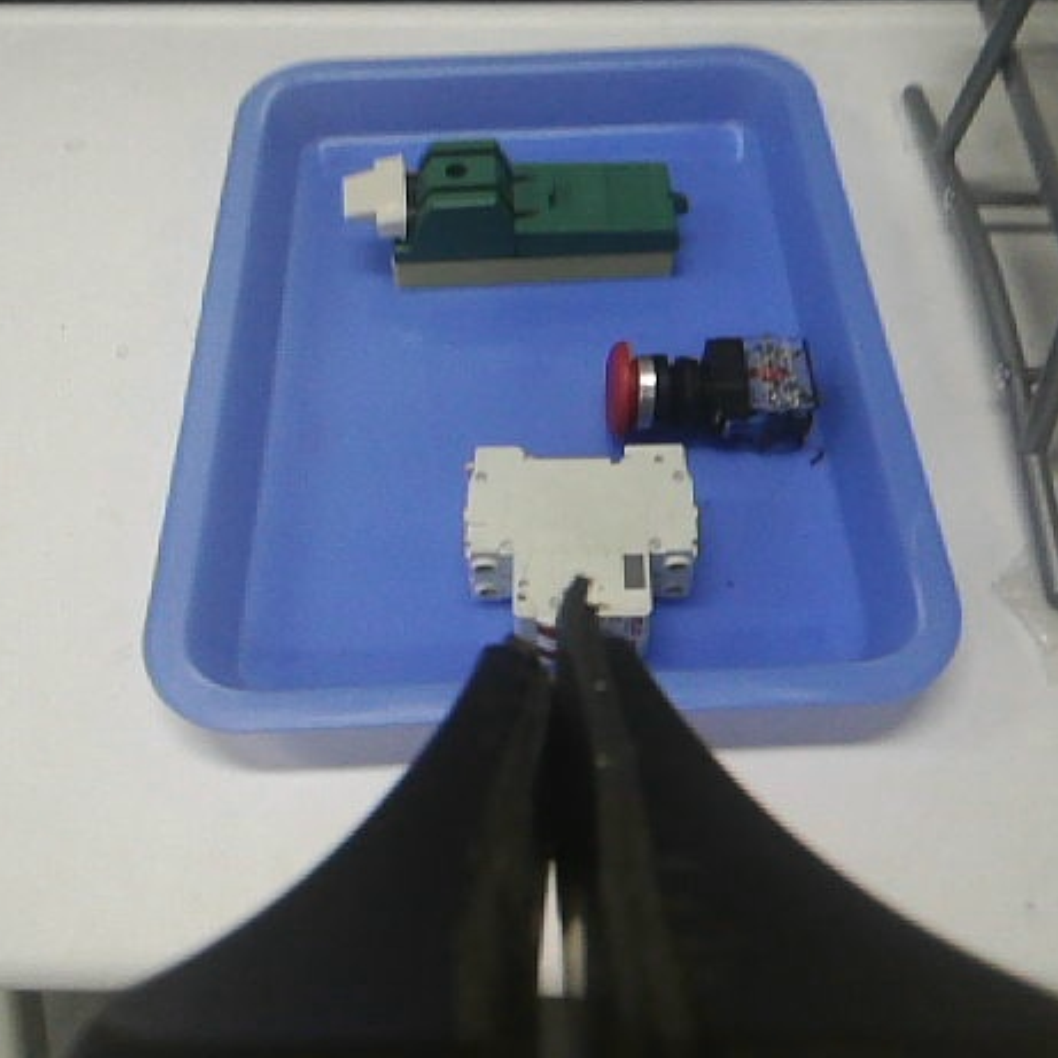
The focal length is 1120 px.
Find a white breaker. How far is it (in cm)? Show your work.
Position in the image: (579, 526)
Edges: (464, 545), (698, 545)
Apparent size = 698 - 464 = 234 px
Real size ≈ 7.7 cm
Depth = focal length · real size / apparent size = 1120 · 7.7 / 234 = 36.9 cm
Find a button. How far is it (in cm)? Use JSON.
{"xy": [717, 389], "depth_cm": 41.0}
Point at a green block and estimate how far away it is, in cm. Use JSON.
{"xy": [529, 214], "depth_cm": 46.3}
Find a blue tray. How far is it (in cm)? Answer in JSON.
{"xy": [276, 646], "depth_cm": 38.8}
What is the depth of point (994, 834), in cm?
35.1
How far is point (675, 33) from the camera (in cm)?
58.0
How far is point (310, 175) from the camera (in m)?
0.519
